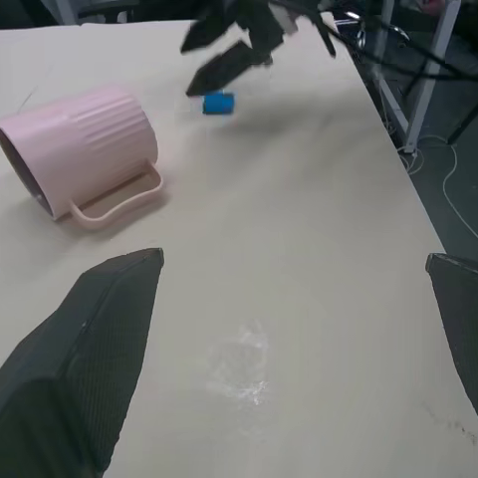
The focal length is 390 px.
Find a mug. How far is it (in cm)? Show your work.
Position in the image: (76, 148)
Opposite edges: (63, 100), (103, 226)
Apparent size = sqrt((103 - 63)^2 + (226 - 100)^2) = 132 px
True size ≈ 9.9 cm
Depth = focal length * true size / apparent size = 390 * 9.9 / 132 = 29.2 cm
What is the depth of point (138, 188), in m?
0.336
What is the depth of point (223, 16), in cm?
36.4
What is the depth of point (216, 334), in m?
0.240
